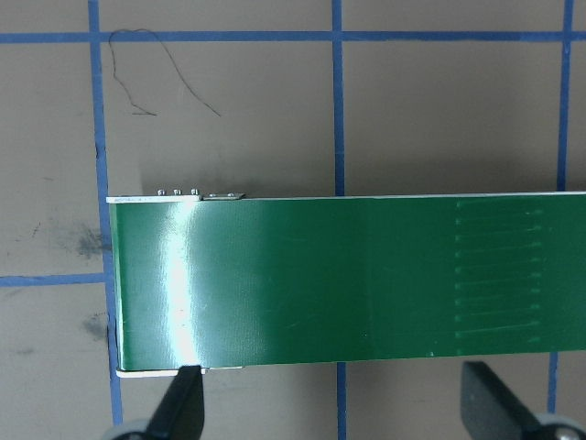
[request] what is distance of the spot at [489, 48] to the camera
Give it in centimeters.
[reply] Looks like 44.1 centimeters.
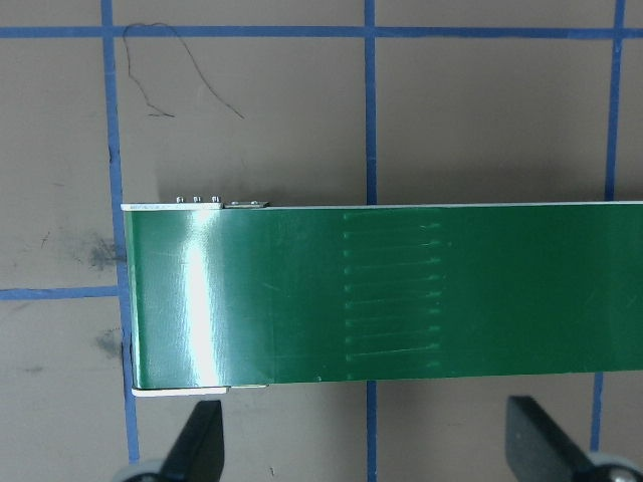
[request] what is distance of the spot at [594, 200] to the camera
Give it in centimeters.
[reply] Looks like 46.7 centimeters.
